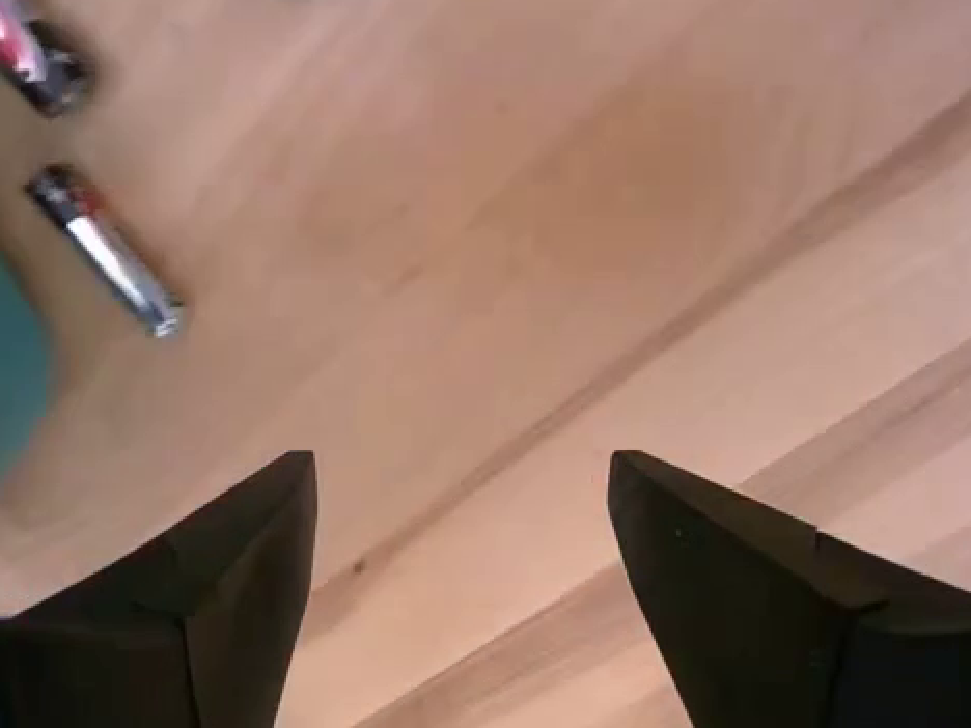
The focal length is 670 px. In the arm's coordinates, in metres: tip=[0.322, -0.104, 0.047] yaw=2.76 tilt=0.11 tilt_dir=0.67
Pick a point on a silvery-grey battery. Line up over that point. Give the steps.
Silvery-grey battery: pixel (59, 189)
Where the gripper would land: (456, 352)
Error right in the image ≈ -0.086 m
Error up in the image ≈ 0.037 m
Image right, in the arm's axes = (cos(yaw), sin(yaw)) = (cos(2.76), sin(2.76)) = (-0.928, 0.372)
Image up, in the arm's axes = (-sin(yaw), cos(yaw)) = (-0.372, -0.928)
Move = error right × image right + error up × image up = -0.086 × (-0.928, 0.372) + 0.037 × (-0.372, -0.928) = (0.066, -0.066) m
Target = tip + move = (0.322, -0.104) + (0.066, -0.066) = (0.388, -0.170) m
Length of the move = √(0.066² + (-0.066)²) = 0.093 m
Already lined up (within 0.02 m)? 0.093 ≥ 0.02, so no
